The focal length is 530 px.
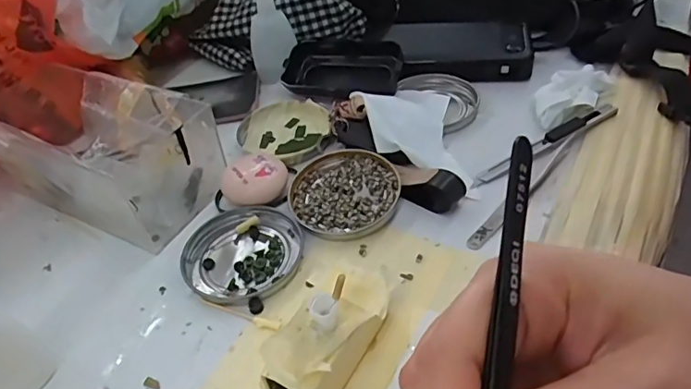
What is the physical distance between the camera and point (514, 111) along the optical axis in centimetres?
44.1

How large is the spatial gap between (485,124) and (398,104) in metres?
0.073

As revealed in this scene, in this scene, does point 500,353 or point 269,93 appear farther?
point 269,93

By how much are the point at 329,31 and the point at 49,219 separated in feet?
0.973

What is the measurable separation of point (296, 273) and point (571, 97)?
0.847 ft

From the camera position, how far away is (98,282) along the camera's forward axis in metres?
0.356

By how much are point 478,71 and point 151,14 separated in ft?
0.983

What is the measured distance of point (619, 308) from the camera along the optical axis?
149 millimetres

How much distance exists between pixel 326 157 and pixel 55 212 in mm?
215

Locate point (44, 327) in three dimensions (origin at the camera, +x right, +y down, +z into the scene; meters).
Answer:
(-0.187, 0.083, 0.331)

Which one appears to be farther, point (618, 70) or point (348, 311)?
point (618, 70)

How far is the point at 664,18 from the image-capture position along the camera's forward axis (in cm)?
52.7

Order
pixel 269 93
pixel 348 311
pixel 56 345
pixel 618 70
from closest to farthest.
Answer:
pixel 348 311
pixel 56 345
pixel 618 70
pixel 269 93

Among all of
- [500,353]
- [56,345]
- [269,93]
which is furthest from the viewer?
[269,93]

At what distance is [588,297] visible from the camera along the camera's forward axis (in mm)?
150

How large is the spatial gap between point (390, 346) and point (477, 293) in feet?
0.532

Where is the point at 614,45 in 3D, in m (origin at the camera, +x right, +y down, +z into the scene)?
(0.241, -0.133, 0.476)

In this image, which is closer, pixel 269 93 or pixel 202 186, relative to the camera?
pixel 202 186

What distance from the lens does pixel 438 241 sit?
0.350m

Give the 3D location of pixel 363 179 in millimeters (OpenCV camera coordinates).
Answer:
(13, -11, 389)

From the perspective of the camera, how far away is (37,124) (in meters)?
0.453

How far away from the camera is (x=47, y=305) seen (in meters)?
0.344

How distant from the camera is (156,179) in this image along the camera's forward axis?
1.158 feet
